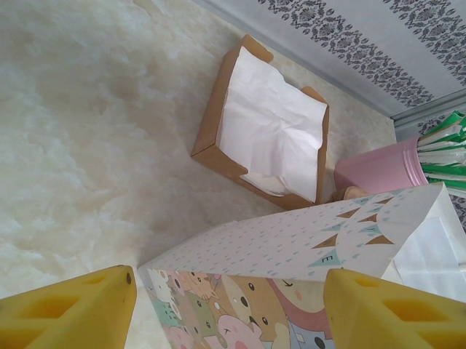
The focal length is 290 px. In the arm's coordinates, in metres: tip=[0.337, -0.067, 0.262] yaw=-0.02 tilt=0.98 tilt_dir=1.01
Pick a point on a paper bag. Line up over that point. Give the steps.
Paper bag: at (242, 285)
Where the gripper would land: (77, 276)
Error right in the picture ~ 0.056 m
Error up in the picture ~ -0.004 m
Picture right, in the arm's axes = (cos(yaw), sin(yaw)) = (cos(-0.02), sin(-0.02)) = (1.000, -0.020)
Picture up, in the arm's axes = (-sin(yaw), cos(yaw)) = (0.020, 1.000)
Move = error right * picture right + error up * picture up = 0.056 * (1.000, -0.020) + (-0.004) * (0.020, 1.000) = (0.056, -0.005) m
Target = tip + move = (0.337, -0.067) + (0.056, -0.005) = (0.393, -0.072) m
Length of the move = sqrt(0.056**2 + (-0.005)**2) = 0.056 m
Lined up to begin with (within 0.02 m)? 0.056 >= 0.02, so no
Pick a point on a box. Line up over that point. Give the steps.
Box: at (207, 153)
Where the gripper would land: (77, 276)
Error right in the picture ~ 0.122 m
Error up in the picture ~ 0.150 m
Picture right, in the arm's axes = (cos(yaw), sin(yaw)) = (cos(-0.02), sin(-0.02)) = (1.000, -0.020)
Picture up, in the arm's axes = (-sin(yaw), cos(yaw)) = (0.020, 1.000)
Move = error right * picture right + error up * picture up = 0.122 * (1.000, -0.020) + 0.150 * (0.020, 1.000) = (0.125, 0.148) m
Target = tip + move = (0.337, -0.067) + (0.125, 0.148) = (0.462, 0.081) m
Length of the move = sqrt(0.125**2 + 0.148**2) = 0.194 m
Lined up to begin with (within 0.02 m)? 0.194 >= 0.02, so no
